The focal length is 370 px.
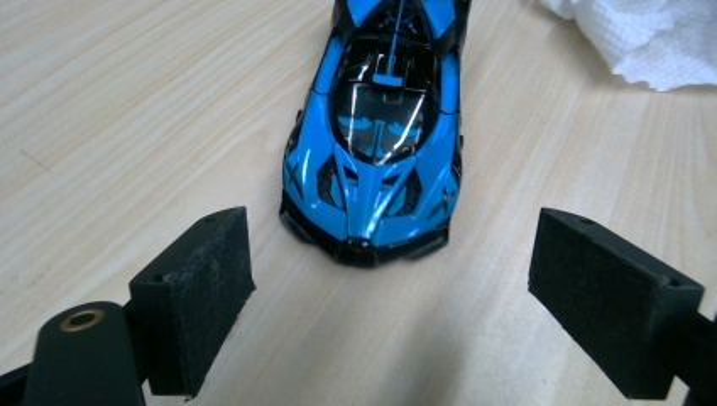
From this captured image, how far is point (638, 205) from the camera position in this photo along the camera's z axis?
16.0 centimetres

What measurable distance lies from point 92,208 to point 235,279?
3.98 inches

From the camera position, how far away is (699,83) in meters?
0.20

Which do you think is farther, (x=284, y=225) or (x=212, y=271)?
(x=284, y=225)

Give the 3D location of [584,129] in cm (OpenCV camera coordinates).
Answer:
(11.1, -3.7, 18.0)

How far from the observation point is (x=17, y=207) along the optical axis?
0.484ft

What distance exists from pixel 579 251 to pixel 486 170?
9.0 centimetres

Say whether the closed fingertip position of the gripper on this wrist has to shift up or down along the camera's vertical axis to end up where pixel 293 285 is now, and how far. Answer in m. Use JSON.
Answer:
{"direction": "down", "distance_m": 0.023}

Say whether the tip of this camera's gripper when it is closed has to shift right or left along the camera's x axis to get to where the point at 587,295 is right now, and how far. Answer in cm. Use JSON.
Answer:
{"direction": "right", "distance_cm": 3.9}

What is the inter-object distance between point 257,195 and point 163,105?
0.07m

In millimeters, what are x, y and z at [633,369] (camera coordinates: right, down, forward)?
(51, 31, 67)

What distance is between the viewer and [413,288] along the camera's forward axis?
137 mm

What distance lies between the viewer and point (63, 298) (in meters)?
0.13

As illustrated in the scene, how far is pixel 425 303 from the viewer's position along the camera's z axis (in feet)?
0.44

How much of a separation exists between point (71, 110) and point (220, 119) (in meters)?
0.07

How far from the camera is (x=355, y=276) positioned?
13.9 cm

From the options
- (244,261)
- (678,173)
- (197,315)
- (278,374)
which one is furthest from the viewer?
(678,173)

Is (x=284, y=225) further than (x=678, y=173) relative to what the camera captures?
No

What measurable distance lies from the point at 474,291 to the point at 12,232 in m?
0.18

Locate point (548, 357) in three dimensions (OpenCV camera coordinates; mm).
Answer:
(66, 54, 127)

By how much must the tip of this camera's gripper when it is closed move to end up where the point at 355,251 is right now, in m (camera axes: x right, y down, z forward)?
(-0.011, 0.010, 0.018)

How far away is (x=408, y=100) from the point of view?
0.15 m

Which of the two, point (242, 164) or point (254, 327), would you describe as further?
point (242, 164)

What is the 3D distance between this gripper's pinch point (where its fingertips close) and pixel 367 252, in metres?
0.02

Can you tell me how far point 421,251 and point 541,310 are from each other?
49mm

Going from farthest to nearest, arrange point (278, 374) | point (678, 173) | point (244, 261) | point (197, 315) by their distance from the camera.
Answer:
1. point (678, 173)
2. point (278, 374)
3. point (244, 261)
4. point (197, 315)

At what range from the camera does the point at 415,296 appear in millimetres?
136
